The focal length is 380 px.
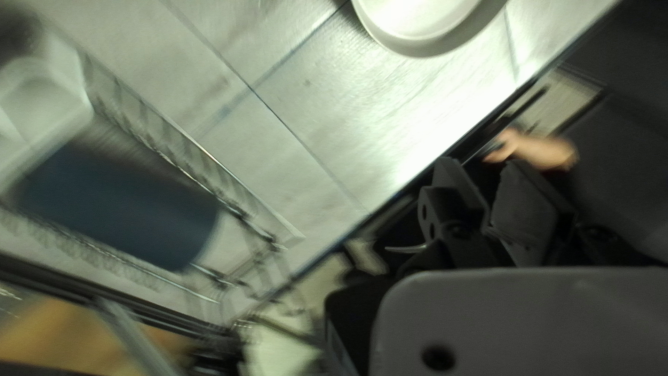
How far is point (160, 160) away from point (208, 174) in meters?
0.05

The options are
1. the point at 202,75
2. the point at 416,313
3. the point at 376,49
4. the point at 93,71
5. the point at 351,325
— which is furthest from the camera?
the point at 376,49

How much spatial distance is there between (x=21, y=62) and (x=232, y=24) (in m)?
0.17

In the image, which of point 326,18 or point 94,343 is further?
point 94,343

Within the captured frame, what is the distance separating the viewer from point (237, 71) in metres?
0.38

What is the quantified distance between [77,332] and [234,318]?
0.20 m

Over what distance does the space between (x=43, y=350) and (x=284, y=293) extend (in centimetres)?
30.4

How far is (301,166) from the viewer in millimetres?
478

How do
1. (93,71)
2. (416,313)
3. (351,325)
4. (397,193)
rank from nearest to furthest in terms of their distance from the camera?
(416,313)
(351,325)
(93,71)
(397,193)

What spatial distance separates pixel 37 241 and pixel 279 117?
0.28m

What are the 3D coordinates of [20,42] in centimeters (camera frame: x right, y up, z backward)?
(-23.9, 11.1, -28.8)

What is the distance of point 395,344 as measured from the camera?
6.9 cm

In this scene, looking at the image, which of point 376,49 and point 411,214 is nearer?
point 376,49

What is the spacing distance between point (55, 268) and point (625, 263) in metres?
0.48

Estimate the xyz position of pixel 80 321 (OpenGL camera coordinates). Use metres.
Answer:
(-0.292, -0.155, -0.436)

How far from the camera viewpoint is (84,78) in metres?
0.32

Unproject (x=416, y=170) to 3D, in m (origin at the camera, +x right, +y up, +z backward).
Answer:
(0.134, 0.027, -0.588)

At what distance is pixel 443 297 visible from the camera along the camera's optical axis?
75mm

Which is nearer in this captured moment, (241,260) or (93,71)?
(93,71)

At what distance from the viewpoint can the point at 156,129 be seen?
1.211 feet

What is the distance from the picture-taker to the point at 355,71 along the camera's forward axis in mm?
440

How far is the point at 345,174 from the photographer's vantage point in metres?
0.52

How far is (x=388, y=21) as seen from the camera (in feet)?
1.38
